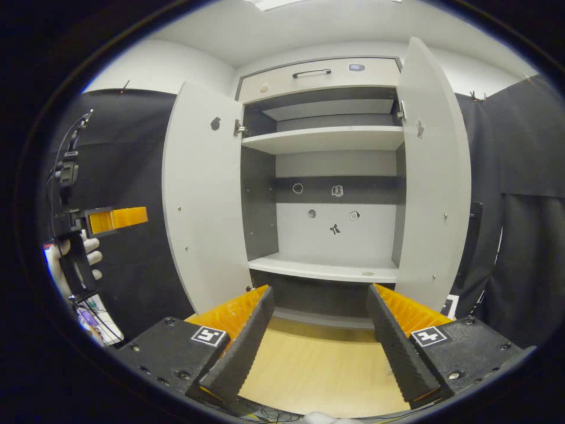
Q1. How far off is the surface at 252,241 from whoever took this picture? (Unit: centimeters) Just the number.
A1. 68.2

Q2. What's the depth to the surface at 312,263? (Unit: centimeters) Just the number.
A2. 66.5

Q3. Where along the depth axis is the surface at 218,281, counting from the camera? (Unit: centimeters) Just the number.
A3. 49.8

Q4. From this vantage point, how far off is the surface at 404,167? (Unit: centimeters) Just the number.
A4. 47.6

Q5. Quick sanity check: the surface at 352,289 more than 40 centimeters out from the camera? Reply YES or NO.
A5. YES

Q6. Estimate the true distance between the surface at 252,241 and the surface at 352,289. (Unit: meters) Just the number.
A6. 0.463

